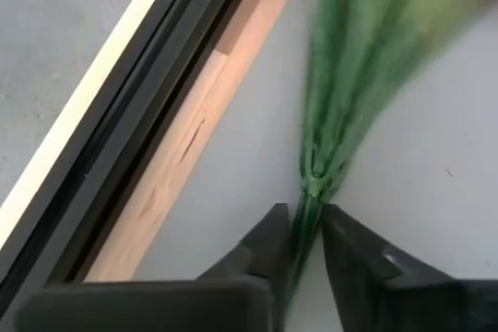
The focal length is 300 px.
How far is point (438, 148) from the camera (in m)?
0.103
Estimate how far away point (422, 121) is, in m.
0.105
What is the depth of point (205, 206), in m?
0.111
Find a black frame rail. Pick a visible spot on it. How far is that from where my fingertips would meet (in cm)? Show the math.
Where the fingertips would meet: at (306, 221), depth ≈ 11.0 cm
Black frame rail: at (55, 241), depth ≈ 10.9 cm
Forward = object depth - fingertip depth = 10.9 - 11.0 = -0.1 cm
Right of the fingertips ≈ -9.3 cm
Down from the fingertips ≈ 0.8 cm
Total distance = √(forward² + right² + down²) = √((-0.1)² + (-9.3)² + 0.8²) = 9.3 cm
